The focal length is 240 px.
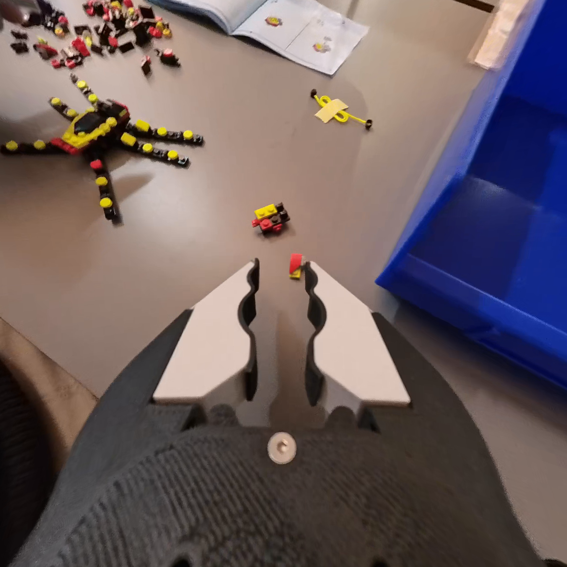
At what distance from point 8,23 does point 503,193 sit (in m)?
0.558

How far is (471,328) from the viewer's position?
140 mm

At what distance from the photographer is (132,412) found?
0.060 meters

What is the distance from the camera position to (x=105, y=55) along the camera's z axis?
0.260 metres

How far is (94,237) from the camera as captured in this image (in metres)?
0.191

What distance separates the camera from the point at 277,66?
261mm

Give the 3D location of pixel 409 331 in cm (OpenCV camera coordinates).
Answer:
(9.2, 3.5, 17.2)

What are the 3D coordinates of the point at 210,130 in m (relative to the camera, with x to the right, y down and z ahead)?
(-0.070, -0.147, 0.229)

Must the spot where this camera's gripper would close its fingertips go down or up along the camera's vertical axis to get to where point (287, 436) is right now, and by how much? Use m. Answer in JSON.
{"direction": "down", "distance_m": 0.048}

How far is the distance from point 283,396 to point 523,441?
0.509 feet

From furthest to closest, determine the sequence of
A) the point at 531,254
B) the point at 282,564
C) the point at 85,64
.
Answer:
the point at 85,64, the point at 531,254, the point at 282,564

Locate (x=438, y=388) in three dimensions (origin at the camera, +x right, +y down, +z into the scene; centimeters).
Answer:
(4.3, 2.9, 6.6)

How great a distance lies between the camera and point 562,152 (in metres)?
0.228

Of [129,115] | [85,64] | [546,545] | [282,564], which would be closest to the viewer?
[282,564]

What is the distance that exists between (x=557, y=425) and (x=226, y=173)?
304mm

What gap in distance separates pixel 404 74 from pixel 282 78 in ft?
0.442

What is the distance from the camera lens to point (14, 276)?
17.8 centimetres

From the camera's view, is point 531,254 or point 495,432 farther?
point 531,254

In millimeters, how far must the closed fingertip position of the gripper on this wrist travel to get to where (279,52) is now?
268

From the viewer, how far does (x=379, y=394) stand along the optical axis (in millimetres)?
64

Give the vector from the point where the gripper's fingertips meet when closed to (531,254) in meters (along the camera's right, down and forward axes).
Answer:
(0.201, -0.009, 0.040)

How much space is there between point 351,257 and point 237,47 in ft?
0.921

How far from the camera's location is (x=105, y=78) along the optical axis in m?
0.248

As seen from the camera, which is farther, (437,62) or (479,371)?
(437,62)

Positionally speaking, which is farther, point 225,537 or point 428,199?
point 428,199

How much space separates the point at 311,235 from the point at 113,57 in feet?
0.982

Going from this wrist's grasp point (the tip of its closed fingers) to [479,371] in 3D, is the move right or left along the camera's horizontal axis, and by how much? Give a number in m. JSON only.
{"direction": "right", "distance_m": 0.136}
